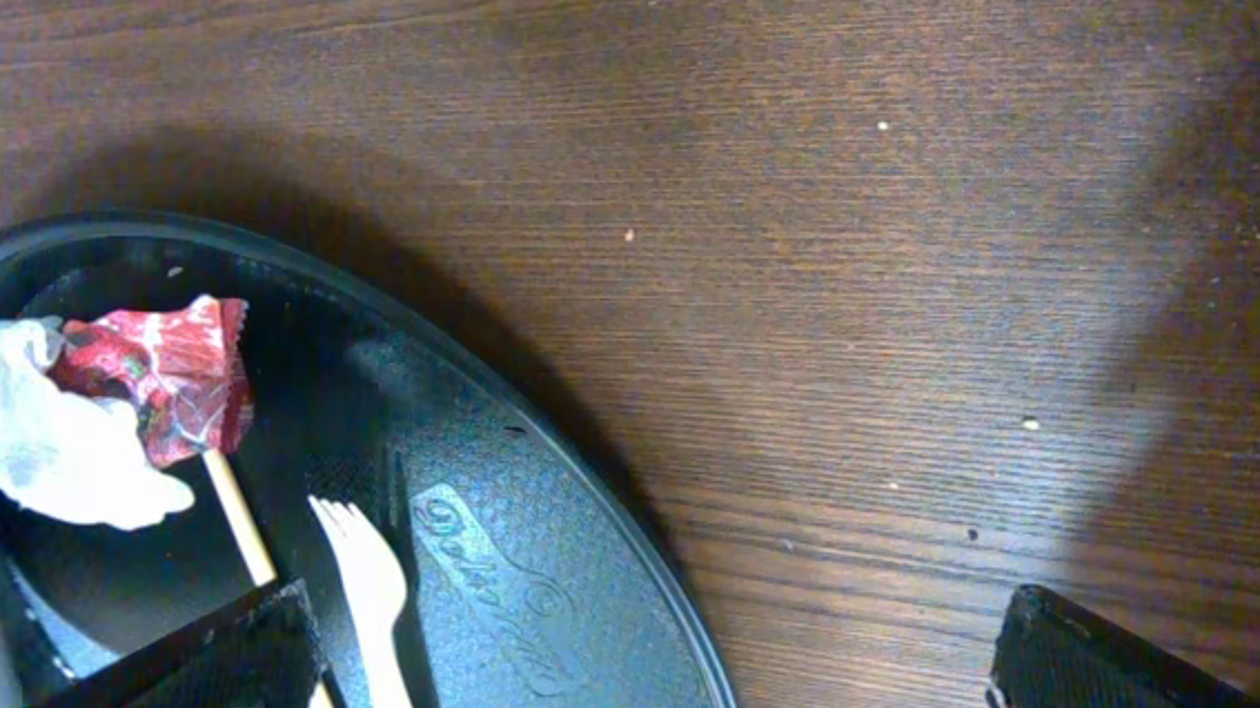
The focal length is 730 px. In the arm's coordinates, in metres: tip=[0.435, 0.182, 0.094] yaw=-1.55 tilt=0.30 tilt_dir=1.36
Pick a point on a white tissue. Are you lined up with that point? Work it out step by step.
White tissue: pixel (47, 441)
Spot straight below the gripper: (773, 356)
Error right in the image ≈ -0.236 m
Error up in the image ≈ -0.048 m
Image right, in the arm's axes = (cos(yaw), sin(yaw)) = (cos(-1.55), sin(-1.55)) = (0.021, -1.000)
Image up, in the arm's axes = (-sin(yaw), cos(yaw)) = (1.000, 0.021)
Move = error right × image right + error up × image up = -0.236 × (0.021, -1.000) + (-0.048) × (1.000, 0.021) = (-0.053, 0.235) m
Target = tip + move = (0.435, 0.182) + (-0.053, 0.235) = (0.382, 0.417) m
Length of the move = √((-0.053)² + 0.235²) = 0.241 m
Lined up (within 0.02 m)? 0.241 ≥ 0.02, so no
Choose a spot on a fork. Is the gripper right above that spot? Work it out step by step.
Fork: pixel (375, 579)
Spot straight below the gripper: (773, 356)
Error right in the image ≈ -0.133 m
Error up in the image ≈ -0.098 m
Image right, in the arm's axes = (cos(yaw), sin(yaw)) = (cos(-1.55), sin(-1.55)) = (0.021, -1.000)
Image up, in the arm's axes = (-sin(yaw), cos(yaw)) = (1.000, 0.021)
Move = error right × image right + error up × image up = -0.133 × (0.021, -1.000) + (-0.098) × (1.000, 0.021) = (-0.101, 0.131) m
Target = tip + move = (0.435, 0.182) + (-0.101, 0.131) = (0.334, 0.313) m
Length of the move = √((-0.101)² + 0.131²) = 0.165 m
Lined up (within 0.02 m)? 0.165 ≥ 0.02, so no
